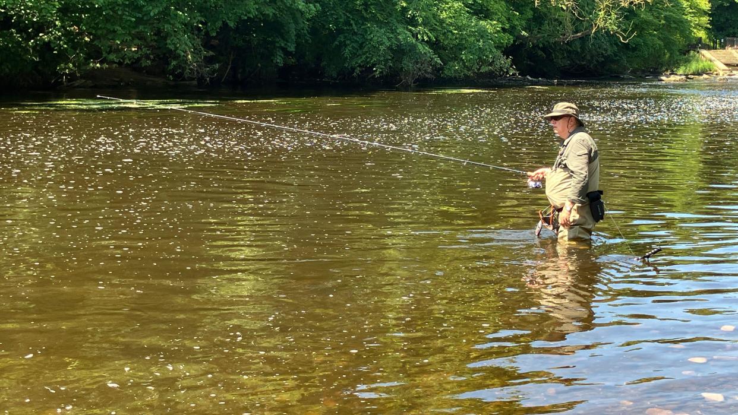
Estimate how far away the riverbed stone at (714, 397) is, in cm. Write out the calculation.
Endpoints: (701, 396), (724, 398)
True size ≈ 12.3 cm
Size in the image = sqrt((724 - 701)^2 + (398 - 396)^2) = 23 px
Focal length ≈ 870 px
Depth = focal length * true size / size in the image = 870 * 12.3 / 23 = 465.3 cm
